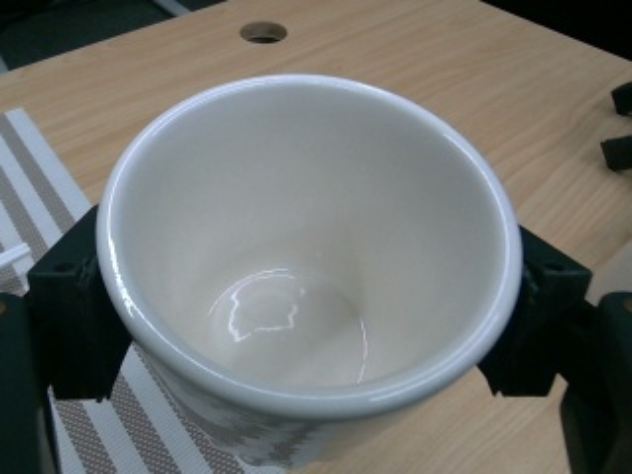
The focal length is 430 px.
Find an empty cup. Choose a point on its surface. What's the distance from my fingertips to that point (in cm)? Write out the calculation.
Where the fingertips would meet: pixel (279, 218), depth ≈ 10.8 cm
Empty cup: pixel (307, 267), depth ≈ 12.9 cm
Forward = object depth - fingertip depth = 12.9 - 10.8 = 2.1 cm
Right of the fingertips ≈ 0.9 cm
Down from the fingertips ≈ 1.4 cm
Total distance = √(forward² + right² + down²) = √(2.1² + 0.9² + 1.4²) = 2.7 cm
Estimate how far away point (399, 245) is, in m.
0.102
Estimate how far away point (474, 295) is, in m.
0.076
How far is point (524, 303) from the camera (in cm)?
7.5
